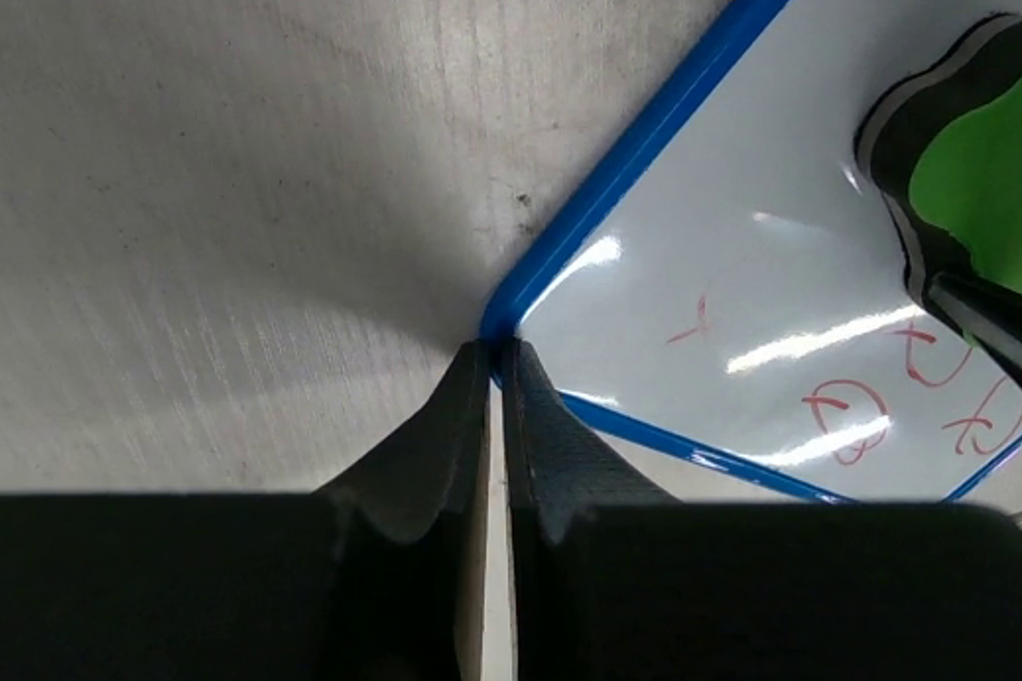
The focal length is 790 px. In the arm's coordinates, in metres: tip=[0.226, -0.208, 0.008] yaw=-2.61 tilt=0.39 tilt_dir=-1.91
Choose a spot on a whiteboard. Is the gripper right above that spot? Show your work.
Whiteboard: at (711, 304)
Where the gripper would land: (470, 347)
Offset right in the picture ≈ 0.052 m
Offset up in the picture ≈ 0.000 m
Picture right, in the arm's axes = (cos(yaw), sin(yaw)) = (cos(-2.61), sin(-2.61)) = (-0.862, -0.507)
Picture up, in the arm's axes = (-sin(yaw), cos(yaw)) = (0.507, -0.862)
Move = offset right · picture right + offset up · picture up = 0.052 · (-0.862, -0.507) + 0.000 · (0.507, -0.862) = (-0.045, -0.026) m
New position = tip + move = (0.226, -0.208) + (-0.045, -0.026) = (0.181, -0.234) m
Length of the move = √((-0.045)² + (-0.026)²) = 0.052 m
Lined up (within 0.02 m)? 0.052 ≥ 0.02, so no
